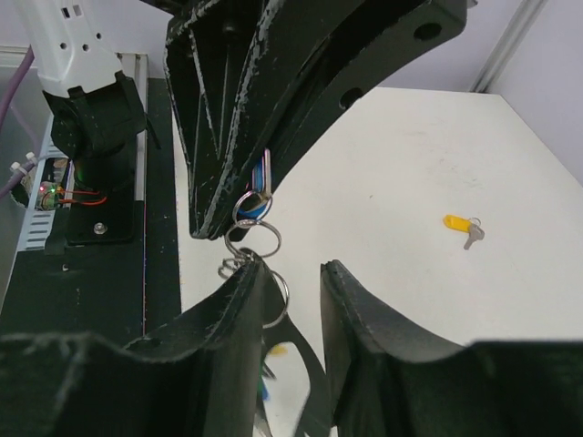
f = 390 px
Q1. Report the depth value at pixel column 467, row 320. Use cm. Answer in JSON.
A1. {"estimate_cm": 46.5}

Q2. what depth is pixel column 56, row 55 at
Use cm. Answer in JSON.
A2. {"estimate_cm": 36.5}

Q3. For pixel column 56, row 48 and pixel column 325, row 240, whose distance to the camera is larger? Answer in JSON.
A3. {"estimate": "pixel column 325, row 240"}

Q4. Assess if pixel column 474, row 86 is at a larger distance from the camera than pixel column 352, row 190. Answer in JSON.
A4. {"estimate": true}

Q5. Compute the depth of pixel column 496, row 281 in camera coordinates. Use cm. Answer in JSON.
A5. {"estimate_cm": 51.1}

